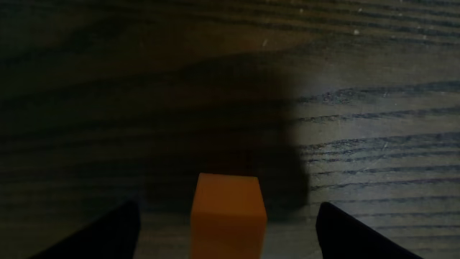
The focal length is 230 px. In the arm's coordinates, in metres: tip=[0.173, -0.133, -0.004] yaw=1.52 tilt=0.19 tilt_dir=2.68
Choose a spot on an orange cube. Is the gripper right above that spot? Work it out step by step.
Orange cube: pixel (228, 211)
Spot straight below the gripper: (225, 216)
Error right in the picture ≈ 0.001 m
Error up in the picture ≈ 0.016 m
Picture right, in the arm's axes = (cos(yaw), sin(yaw)) = (cos(1.52), sin(1.52)) = (0.051, 0.999)
Picture up, in the arm's axes = (-sin(yaw), cos(yaw)) = (-0.999, 0.051)
Move = error right × picture right + error up × picture up = 0.001 × (0.051, 0.999) + 0.016 × (-0.999, 0.051) = (-0.016, 0.002) m
Target = tip + move = (0.173, -0.133) + (-0.016, 0.002) = (0.157, -0.131) m
Distance to move = √((-0.016)² + 0.002²) = 0.016 m
Lined up (within 0.02 m)? 0.016 < 0.02, so yes
